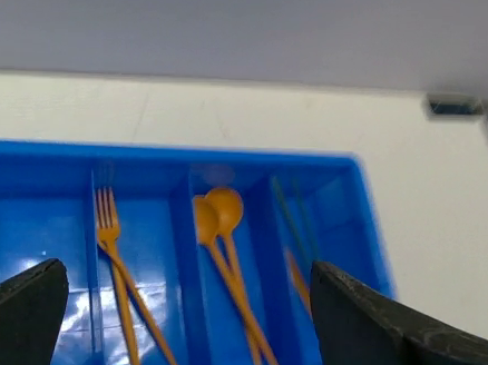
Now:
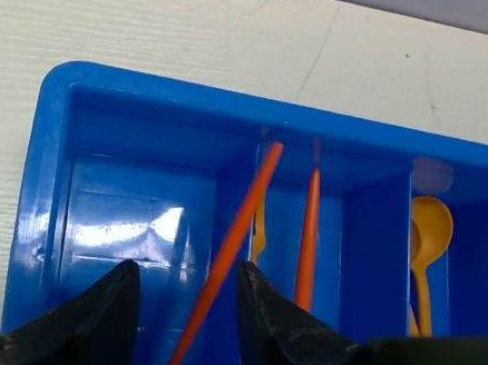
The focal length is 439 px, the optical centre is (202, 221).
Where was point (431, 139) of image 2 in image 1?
[186, 152]
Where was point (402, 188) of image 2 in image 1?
[187, 183]
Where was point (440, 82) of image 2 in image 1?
[229, 117]
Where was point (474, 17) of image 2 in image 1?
[242, 74]
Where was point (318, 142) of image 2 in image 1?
[123, 164]
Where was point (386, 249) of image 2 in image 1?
[187, 220]
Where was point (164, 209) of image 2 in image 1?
[49, 225]
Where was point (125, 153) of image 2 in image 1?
[20, 190]
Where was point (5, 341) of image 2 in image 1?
on the gripper
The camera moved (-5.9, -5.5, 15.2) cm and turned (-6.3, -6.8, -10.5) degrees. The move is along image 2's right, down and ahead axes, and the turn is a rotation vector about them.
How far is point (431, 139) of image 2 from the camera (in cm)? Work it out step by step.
Same point in image 1: (186, 152)
Lens distortion: small
With the camera's turn undone = (186, 152) rotated by (6.3, 6.8, 10.5) degrees = (256, 104)
Shift in x = 256 - 431 = -175 px
Pixels from centre = 256 - 202 = 54 px
Depth = (focal length * move right - pixels from centre * move ahead) / shift = (439 * (-5.9) - 54 * 15.2) / (-175) = (-2590.1 - 820.8) / (-175) = -3410.9 / (-175) = 19.5 cm
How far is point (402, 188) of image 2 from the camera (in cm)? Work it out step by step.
Same point in image 1: (187, 183)
Lens distortion: small
With the camera's turn undone = (187, 183) rotated by (6.3, 6.8, 10.5) degrees = (251, 136)
Shift in x = 251 - 402 = -151 px
Pixels from centre = 251 - 202 = 49 px
Depth = (focal length * move right - pixels from centre * move ahead) / shift = (439 * (-5.9) - 49 * 15.2) / (-151) = (-2590.1 - 744.8) / (-151) = -3334.9 / (-151) = 22.1 cm
